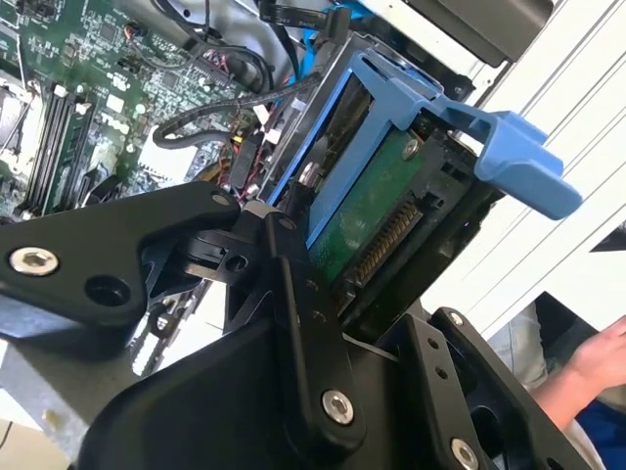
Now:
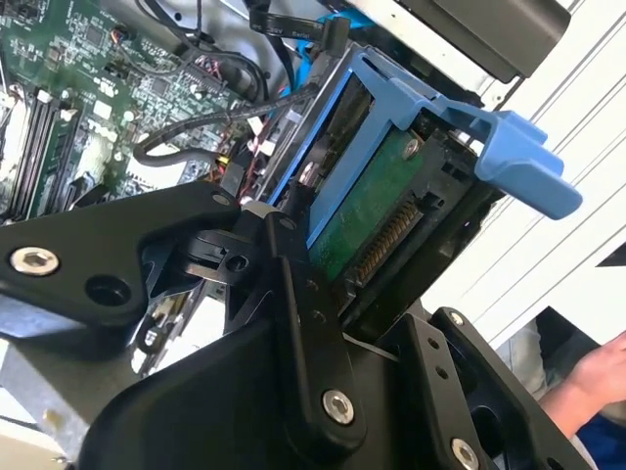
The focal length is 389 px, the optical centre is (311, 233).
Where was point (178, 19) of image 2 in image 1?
[187, 15]
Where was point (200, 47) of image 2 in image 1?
[208, 42]
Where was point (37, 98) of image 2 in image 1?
[54, 93]
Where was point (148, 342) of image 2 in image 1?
[159, 327]
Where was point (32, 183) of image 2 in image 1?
[49, 175]
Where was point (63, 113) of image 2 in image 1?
[78, 106]
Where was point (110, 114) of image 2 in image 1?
[122, 107]
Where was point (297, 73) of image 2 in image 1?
[302, 63]
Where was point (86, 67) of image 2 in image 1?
[100, 62]
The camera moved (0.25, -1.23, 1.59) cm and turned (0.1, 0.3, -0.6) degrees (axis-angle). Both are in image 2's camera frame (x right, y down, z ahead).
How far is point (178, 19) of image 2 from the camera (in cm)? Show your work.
Same point in image 1: (187, 15)
Lens distortion: small
Corrected for the turn = (187, 15) rotated by (-0.1, -0.3, 0.6) degrees = (187, 14)
Shift in x = 187 − 178 = 9 px, too small to triangulate
Depth ≈ 30.9 cm
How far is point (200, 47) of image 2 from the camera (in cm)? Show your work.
Same point in image 1: (208, 42)
Lens distortion: small
Corrected for the turn = (208, 42) rotated by (-0.1, -0.3, 0.6) degrees = (208, 41)
Shift in x = 208 − 200 = 8 px, too small to triangulate
Depth ≈ 30.7 cm
